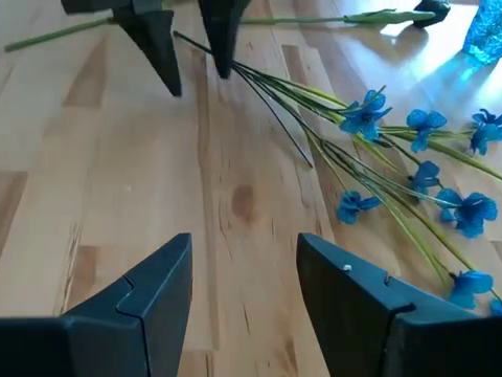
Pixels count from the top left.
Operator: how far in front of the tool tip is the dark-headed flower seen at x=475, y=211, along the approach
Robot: 135 mm.
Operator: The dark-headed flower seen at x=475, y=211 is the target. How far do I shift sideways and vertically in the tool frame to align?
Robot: Right by 181 mm / down by 48 mm.
